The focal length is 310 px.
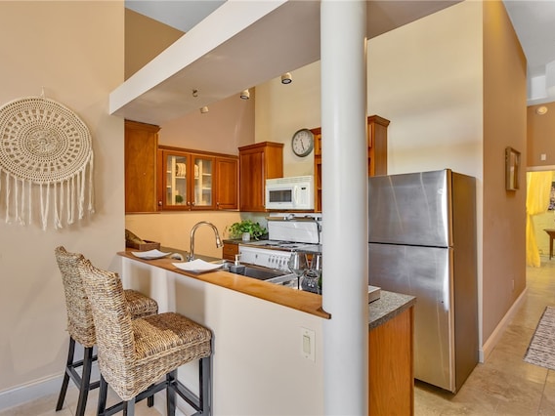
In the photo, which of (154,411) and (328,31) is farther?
(154,411)

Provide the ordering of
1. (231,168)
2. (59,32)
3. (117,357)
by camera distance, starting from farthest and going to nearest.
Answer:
(231,168)
(59,32)
(117,357)

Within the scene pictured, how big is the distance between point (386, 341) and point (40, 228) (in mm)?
2355

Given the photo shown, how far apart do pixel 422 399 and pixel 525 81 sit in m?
4.82

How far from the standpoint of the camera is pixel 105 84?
2.48 metres

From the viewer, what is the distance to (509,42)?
3.86m

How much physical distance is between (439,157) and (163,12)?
11.7 ft

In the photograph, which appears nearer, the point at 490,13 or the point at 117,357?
the point at 117,357

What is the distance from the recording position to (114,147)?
2.56 metres

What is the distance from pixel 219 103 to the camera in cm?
470

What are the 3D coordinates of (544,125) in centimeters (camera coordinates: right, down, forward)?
(518, -160, 631)

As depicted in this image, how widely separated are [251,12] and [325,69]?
19.4 inches

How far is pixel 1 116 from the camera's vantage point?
77.5 inches

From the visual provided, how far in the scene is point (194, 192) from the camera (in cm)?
429

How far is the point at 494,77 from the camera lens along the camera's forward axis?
10.9ft

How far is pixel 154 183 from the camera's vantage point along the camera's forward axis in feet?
11.2

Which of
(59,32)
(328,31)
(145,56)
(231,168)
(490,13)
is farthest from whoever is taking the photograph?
(231,168)

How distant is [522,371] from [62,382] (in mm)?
3723

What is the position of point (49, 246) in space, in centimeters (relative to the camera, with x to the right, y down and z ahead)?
(-167, 28, 221)

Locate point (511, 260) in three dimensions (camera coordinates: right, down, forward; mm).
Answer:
(2903, 651, 4025)

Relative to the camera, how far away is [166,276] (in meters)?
2.10

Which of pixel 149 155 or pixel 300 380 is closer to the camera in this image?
pixel 300 380

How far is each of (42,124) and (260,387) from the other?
2230 mm
